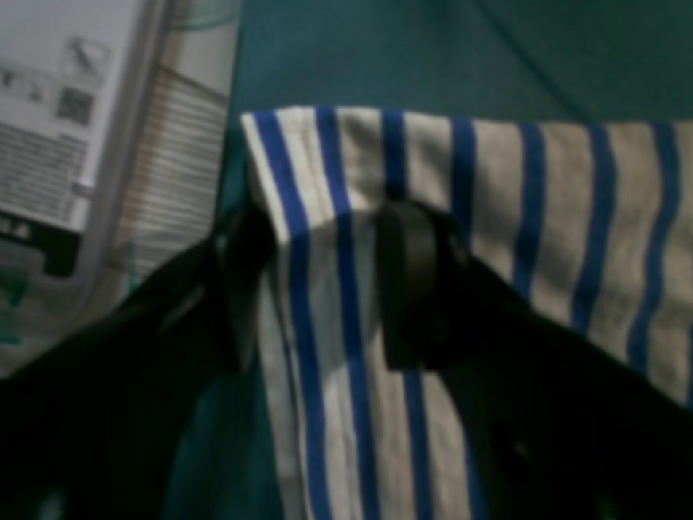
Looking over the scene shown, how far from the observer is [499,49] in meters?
0.113

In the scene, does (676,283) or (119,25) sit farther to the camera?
(676,283)

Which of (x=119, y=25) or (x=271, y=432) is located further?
(x=271, y=432)

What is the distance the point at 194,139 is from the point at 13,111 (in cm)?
4.3

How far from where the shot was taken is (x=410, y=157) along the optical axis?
109 mm

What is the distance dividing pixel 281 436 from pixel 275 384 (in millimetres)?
18

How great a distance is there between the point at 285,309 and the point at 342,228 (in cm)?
3.0

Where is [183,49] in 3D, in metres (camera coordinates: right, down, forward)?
(-0.046, -0.059, 0.110)

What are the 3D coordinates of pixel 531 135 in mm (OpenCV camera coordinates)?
(51, -34, 110)

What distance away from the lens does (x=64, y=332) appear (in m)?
0.120

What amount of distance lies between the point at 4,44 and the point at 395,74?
0.100 m

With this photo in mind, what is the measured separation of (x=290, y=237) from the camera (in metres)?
0.110

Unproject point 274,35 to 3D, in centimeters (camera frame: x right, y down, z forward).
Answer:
(-2.1, -6.3, 11.2)

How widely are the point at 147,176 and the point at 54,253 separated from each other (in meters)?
0.032

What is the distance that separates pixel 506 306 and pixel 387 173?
0.055 metres

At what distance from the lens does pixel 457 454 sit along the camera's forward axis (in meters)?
0.126

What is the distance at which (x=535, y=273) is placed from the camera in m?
0.117

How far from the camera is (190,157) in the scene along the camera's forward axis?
0.374 feet

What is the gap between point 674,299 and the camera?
0.394 feet

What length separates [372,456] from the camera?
0.412 ft
